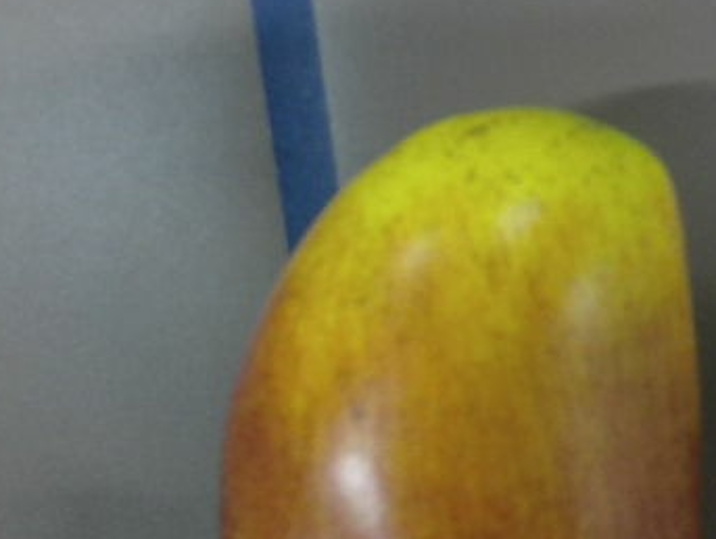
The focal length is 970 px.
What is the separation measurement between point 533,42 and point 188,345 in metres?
0.074

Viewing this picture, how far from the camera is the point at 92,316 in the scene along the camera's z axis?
0.168m

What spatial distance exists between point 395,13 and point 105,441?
3.45 inches

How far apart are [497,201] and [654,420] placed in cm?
3.0

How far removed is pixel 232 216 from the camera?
15.8 cm

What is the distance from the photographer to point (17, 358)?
17.3 cm

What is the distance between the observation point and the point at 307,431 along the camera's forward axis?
0.107 meters

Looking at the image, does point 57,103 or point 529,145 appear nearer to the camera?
point 529,145

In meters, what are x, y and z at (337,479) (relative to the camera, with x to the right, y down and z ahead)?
(-0.002, 0.022, 0.105)

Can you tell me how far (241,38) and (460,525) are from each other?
0.086m

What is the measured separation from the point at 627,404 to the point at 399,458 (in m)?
0.025

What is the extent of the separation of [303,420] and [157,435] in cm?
6.8

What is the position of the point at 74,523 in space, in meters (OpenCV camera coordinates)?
(-0.049, 0.044, 0.176)

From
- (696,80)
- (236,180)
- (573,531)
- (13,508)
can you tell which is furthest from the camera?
(13,508)

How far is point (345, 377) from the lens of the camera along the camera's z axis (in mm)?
105

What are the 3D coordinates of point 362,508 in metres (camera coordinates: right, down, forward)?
(0.001, 0.025, 0.103)

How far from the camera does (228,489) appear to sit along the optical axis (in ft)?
0.392

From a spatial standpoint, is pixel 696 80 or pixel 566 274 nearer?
pixel 566 274

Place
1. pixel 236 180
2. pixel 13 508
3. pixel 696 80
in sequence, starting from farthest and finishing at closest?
pixel 13 508, pixel 236 180, pixel 696 80

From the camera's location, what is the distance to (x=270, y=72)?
152mm

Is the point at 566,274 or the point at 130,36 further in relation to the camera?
the point at 130,36

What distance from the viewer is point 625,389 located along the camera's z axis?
0.337 feet

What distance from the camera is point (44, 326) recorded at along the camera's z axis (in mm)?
171
